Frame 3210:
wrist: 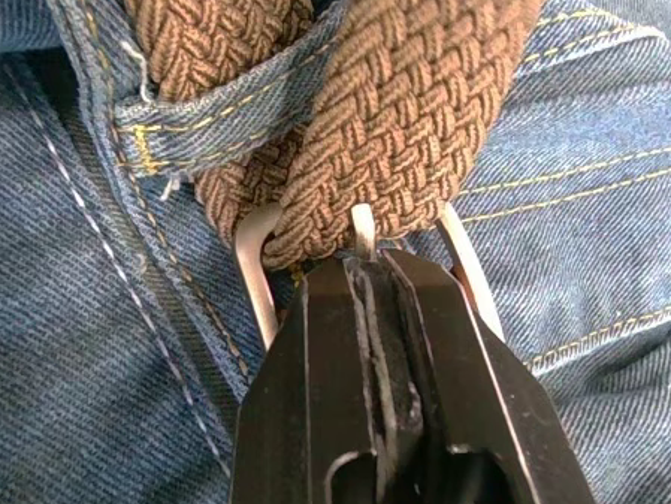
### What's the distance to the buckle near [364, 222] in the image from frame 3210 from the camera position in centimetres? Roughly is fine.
about 9 cm

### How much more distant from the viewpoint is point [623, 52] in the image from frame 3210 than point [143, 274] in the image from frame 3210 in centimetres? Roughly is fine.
about 4 cm

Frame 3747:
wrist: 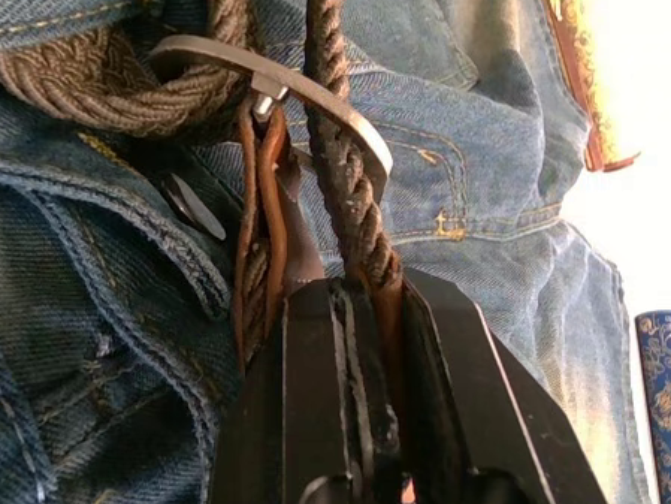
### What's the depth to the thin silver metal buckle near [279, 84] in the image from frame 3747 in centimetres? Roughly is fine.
about 9 cm

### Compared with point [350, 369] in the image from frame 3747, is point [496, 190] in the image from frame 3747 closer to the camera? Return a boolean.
false

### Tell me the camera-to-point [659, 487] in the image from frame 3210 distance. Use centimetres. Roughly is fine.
about 10 cm

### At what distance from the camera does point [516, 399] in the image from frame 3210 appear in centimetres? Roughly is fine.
about 6 cm

